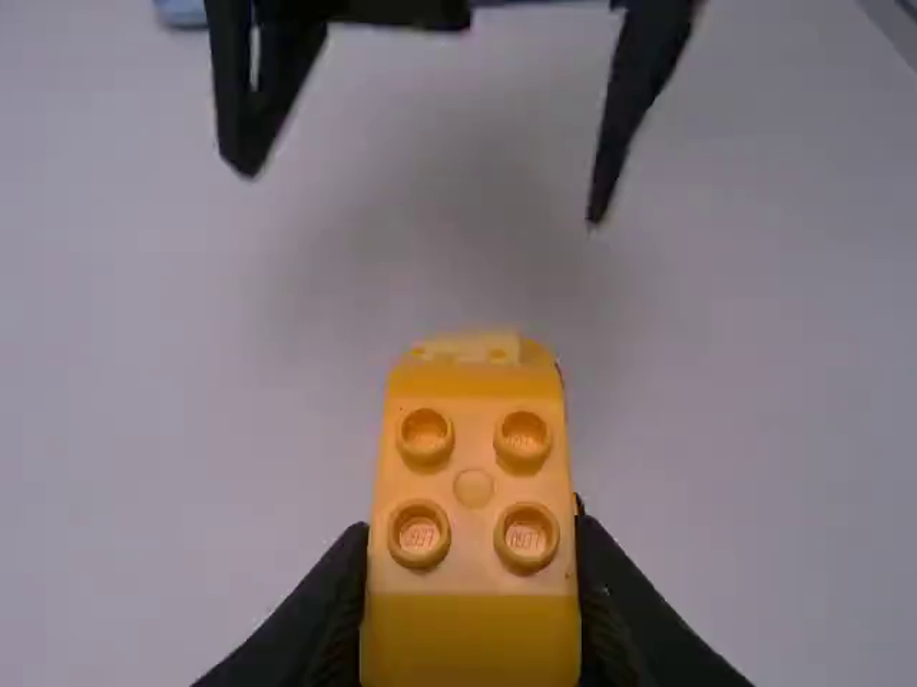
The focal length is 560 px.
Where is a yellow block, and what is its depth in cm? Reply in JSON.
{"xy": [476, 490], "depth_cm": 9.0}
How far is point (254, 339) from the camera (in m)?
0.238
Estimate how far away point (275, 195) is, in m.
0.291
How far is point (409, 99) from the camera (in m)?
0.336
